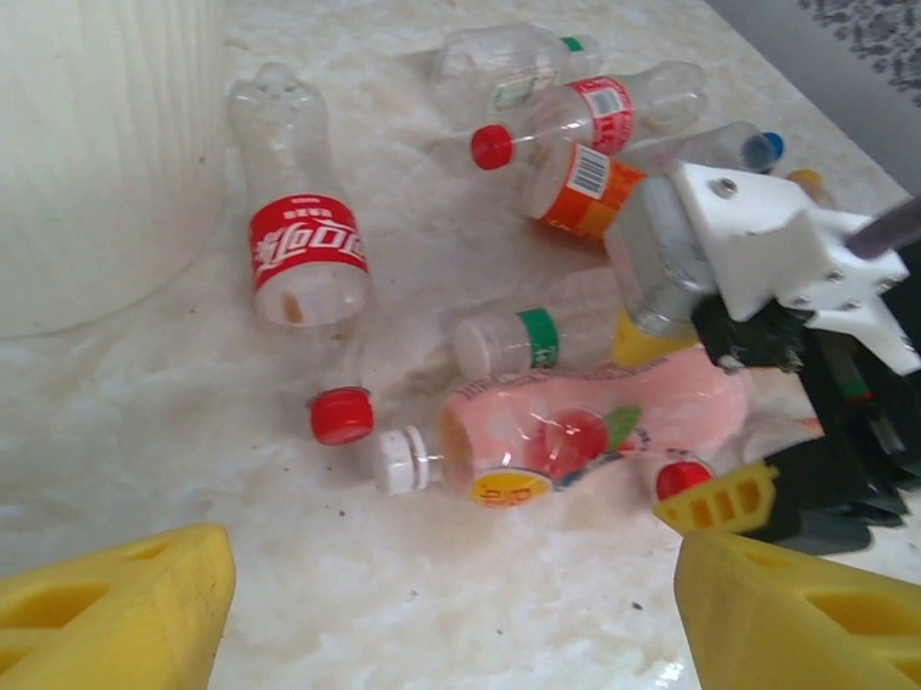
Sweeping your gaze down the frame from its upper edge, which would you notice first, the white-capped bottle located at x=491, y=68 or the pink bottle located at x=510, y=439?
The white-capped bottle.
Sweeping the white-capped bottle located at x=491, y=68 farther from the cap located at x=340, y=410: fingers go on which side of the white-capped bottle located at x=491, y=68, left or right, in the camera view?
Left.
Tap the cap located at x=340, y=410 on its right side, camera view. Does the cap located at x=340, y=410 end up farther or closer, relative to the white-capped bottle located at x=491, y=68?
Farther.
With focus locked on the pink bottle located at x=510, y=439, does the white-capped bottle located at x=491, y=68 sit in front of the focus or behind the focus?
Behind the focus.
